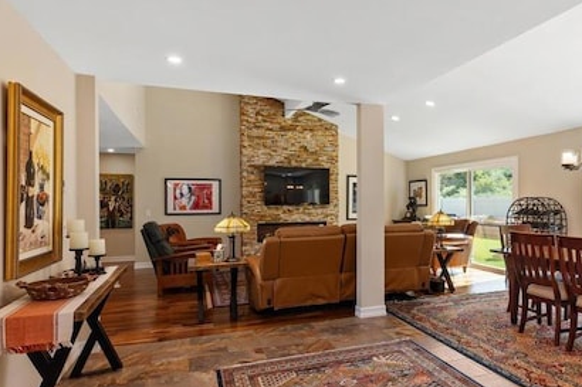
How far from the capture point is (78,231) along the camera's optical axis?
2836 mm

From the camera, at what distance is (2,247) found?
2214 mm

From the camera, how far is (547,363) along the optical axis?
261 centimetres

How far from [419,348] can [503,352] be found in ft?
2.20

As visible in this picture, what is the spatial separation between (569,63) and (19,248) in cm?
508

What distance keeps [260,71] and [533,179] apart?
5.05m

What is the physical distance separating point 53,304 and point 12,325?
10.2 inches

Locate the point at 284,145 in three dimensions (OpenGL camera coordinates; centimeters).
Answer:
(-6, 101, -843)

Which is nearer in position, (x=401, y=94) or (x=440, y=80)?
(x=401, y=94)

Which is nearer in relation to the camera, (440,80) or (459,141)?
(440,80)

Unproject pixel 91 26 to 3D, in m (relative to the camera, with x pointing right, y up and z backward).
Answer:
(-1.23, 1.05, -2.73)

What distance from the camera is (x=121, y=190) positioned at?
847 cm

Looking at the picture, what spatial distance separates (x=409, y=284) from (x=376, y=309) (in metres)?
0.87

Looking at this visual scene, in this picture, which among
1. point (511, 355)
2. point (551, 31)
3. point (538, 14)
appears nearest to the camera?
point (538, 14)

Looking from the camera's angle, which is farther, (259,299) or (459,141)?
(459,141)

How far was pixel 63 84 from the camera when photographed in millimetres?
3270

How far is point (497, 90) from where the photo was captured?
498cm

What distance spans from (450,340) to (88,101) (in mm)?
3759

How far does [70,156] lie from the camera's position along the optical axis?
3293mm

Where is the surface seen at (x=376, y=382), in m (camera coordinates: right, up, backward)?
(0.60, -1.30, -2.55)

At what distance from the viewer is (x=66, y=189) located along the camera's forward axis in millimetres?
3166

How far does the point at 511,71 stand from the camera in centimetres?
446

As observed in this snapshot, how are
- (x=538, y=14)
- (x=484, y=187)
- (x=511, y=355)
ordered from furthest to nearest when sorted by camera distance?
(x=484, y=187) → (x=511, y=355) → (x=538, y=14)
